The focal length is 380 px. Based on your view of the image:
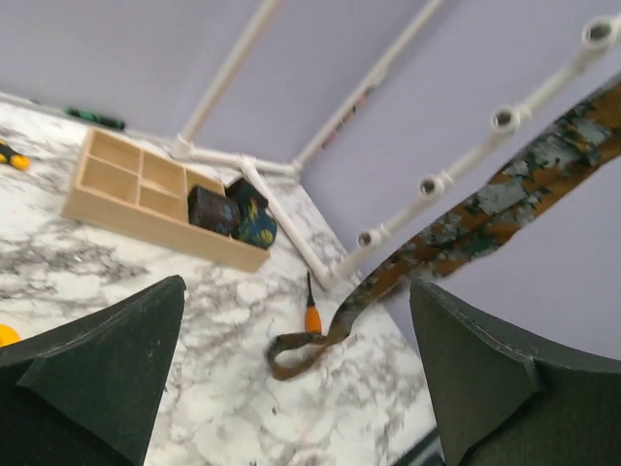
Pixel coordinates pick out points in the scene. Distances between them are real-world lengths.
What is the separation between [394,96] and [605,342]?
0.698m

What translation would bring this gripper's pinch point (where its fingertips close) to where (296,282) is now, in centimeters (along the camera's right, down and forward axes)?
(-2.7, 7.0, 59.8)

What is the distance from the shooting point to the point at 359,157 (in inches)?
40.35

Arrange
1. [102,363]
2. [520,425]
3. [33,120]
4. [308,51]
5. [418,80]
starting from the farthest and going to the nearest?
[418,80] → [308,51] → [33,120] → [102,363] → [520,425]

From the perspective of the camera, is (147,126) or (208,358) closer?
(208,358)

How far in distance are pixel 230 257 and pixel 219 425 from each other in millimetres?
269

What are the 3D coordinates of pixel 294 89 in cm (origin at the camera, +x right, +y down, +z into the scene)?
(-4.4, -34.2, 87.7)

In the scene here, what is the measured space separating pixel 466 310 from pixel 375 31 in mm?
900

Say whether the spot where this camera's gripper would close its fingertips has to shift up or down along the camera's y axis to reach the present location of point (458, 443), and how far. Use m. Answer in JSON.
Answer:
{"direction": "down", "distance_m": 0.036}

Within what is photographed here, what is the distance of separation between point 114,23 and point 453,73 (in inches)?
27.42

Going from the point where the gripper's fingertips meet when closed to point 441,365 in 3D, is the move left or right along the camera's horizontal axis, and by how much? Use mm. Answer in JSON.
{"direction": "right", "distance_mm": 45}

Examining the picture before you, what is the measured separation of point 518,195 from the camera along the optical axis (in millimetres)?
364

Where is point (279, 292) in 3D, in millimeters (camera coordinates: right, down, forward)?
(-61, 100, 693)

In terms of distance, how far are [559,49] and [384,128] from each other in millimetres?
396

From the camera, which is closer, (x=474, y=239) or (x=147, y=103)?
(x=474, y=239)

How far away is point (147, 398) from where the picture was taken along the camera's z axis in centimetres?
11.6

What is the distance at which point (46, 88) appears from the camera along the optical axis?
621 millimetres

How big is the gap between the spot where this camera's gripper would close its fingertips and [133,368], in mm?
64

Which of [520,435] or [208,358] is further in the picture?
[208,358]

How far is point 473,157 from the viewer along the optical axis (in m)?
0.623

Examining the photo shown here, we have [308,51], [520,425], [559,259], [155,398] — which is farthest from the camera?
[308,51]

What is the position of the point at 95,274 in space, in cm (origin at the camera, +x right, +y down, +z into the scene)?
(-27.4, 4.6, 47.5)

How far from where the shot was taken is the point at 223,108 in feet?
2.684

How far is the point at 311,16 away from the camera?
0.747 meters

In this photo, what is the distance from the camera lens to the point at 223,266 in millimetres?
642

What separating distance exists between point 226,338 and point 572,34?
0.849 metres

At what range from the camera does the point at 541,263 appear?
29.33 inches
